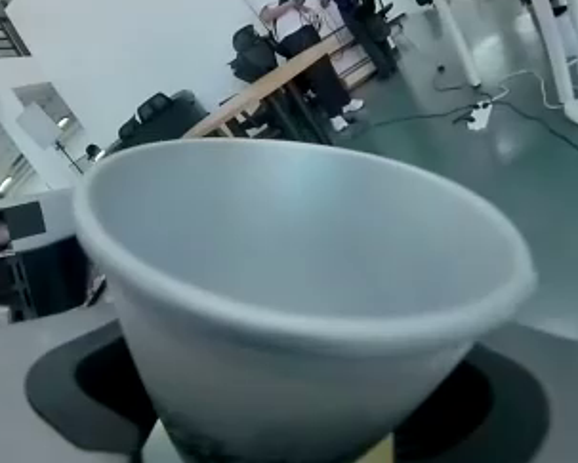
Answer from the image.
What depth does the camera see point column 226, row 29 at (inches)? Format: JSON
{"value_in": 97.9}
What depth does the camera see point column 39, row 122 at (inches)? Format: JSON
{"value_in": 72.9}
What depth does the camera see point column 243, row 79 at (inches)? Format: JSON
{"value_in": 101.9}
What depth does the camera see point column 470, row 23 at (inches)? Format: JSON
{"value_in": 89.6}
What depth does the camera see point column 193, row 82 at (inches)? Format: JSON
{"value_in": 107.9}
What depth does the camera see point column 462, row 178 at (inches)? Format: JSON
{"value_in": 41.9}
